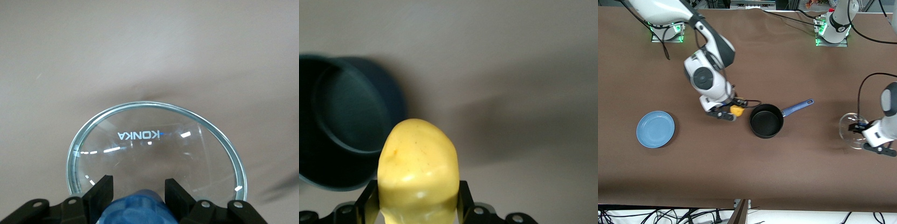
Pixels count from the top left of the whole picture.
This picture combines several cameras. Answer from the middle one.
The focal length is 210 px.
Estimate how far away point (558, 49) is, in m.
0.247
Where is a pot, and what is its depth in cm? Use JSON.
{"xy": [323, 125], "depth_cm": 34.4}
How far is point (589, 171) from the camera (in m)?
0.280
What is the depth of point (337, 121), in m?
0.338
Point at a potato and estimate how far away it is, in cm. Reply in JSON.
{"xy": [418, 174], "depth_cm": 13.0}
